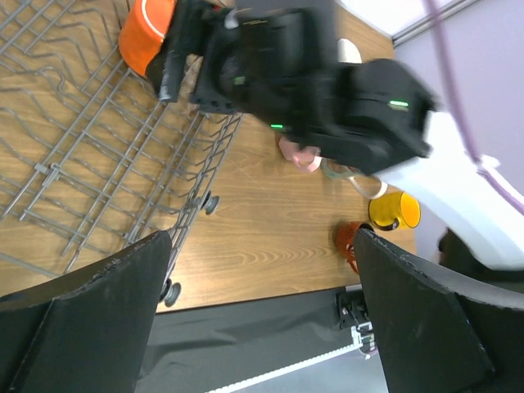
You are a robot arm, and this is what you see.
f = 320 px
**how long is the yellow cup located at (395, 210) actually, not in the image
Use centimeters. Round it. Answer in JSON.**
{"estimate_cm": 12}

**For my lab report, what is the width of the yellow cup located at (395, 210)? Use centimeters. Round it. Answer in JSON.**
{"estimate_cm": 8}

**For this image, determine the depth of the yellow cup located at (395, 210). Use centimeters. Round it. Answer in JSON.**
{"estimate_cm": 70}

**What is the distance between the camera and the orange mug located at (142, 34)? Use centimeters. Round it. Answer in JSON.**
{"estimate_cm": 40}

